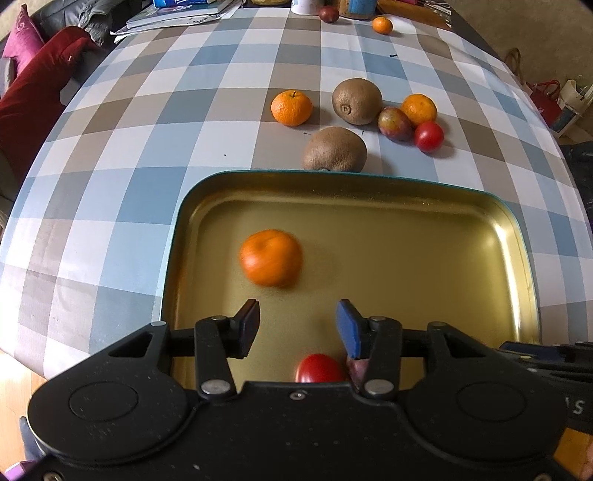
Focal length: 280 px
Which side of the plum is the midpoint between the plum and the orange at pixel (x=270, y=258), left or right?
Left
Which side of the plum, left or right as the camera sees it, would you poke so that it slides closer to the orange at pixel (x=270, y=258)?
Right
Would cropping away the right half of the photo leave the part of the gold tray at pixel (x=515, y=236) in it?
No
